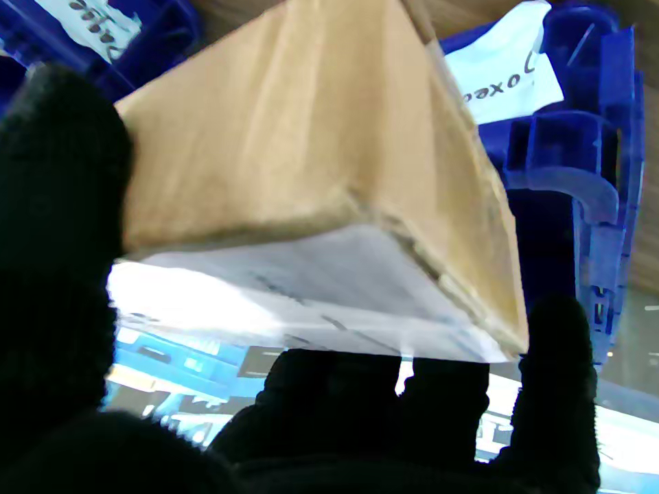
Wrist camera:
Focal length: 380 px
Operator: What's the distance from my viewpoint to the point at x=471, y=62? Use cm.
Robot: 22.3 cm.
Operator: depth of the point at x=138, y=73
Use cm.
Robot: 27.3 cm.
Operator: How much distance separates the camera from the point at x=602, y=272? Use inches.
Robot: 8.0 in.
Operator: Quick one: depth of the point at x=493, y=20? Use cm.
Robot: 24.7 cm.
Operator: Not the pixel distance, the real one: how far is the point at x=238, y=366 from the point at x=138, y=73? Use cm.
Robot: 26.6 cm.
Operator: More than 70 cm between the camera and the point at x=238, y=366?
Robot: No.
